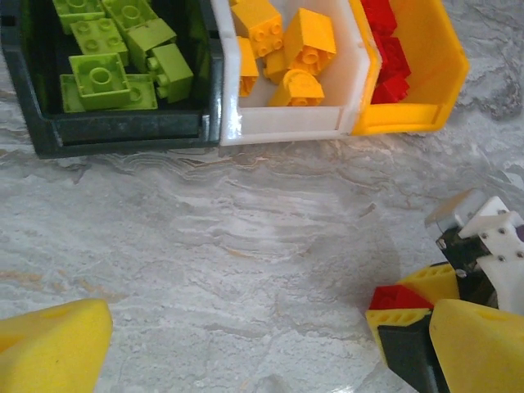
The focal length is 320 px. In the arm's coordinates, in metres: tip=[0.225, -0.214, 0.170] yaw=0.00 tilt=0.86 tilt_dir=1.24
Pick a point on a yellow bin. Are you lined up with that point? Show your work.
Yellow bin: pixel (434, 51)
Going straight down, the gripper lands at: (193, 317)
Gap right in the picture ≈ 0.211 m
Gap up in the picture ≈ 0.254 m
Picture right, in the arm's axes = (cos(yaw), sin(yaw)) = (cos(0.00), sin(0.00)) = (1.000, 0.000)
Picture up, in the arm's axes = (-sin(yaw), cos(yaw)) = (0.000, 1.000)
Move = gap right × picture right + gap up × picture up = 0.211 × (1.000, 0.000) + 0.254 × (0.000, 1.000) = (0.211, 0.254) m
Target = tip + move = (0.225, -0.214) + (0.211, 0.254) = (0.436, 0.040) m
Length of the move = √(0.211² + 0.254²) = 0.330 m
Lined up (within 0.02 m)? 0.330 ≥ 0.02, so no
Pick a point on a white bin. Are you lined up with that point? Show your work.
White bin: pixel (250, 122)
Going straight down, the gripper lands at: (193, 317)
Gap right in the picture ≈ 0.025 m
Gap up in the picture ≈ 0.140 m
Picture right, in the arm's axes = (cos(yaw), sin(yaw)) = (cos(0.00), sin(0.00)) = (1.000, 0.000)
Picture up, in the arm's axes = (-sin(yaw), cos(yaw)) = (0.000, 1.000)
Move = gap right × picture right + gap up × picture up = 0.025 × (1.000, 0.000) + 0.140 × (0.000, 1.000) = (0.025, 0.140) m
Target = tip + move = (0.225, -0.214) + (0.025, 0.140) = (0.250, -0.074) m
Length of the move = √(0.025² + 0.140²) = 0.142 m
Lined up (within 0.02 m)? 0.142 ≥ 0.02, so no
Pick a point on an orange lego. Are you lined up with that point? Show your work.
Orange lego: pixel (309, 47)
Going straight down, the gripper lands at: (193, 317)
Gap right in the picture ≈ 0.066 m
Gap up in the picture ≈ 0.206 m
Picture right, in the arm's axes = (cos(yaw), sin(yaw)) = (cos(0.00), sin(0.00)) = (1.000, 0.000)
Picture up, in the arm's axes = (-sin(yaw), cos(yaw)) = (0.000, 1.000)
Move = gap right × picture right + gap up × picture up = 0.066 × (1.000, 0.000) + 0.206 × (0.000, 1.000) = (0.066, 0.206) m
Target = tip + move = (0.225, -0.214) + (0.066, 0.206) = (0.291, -0.008) m
Length of the move = √(0.066² + 0.206²) = 0.216 m
Lined up (within 0.02 m)? 0.216 ≥ 0.02, so no
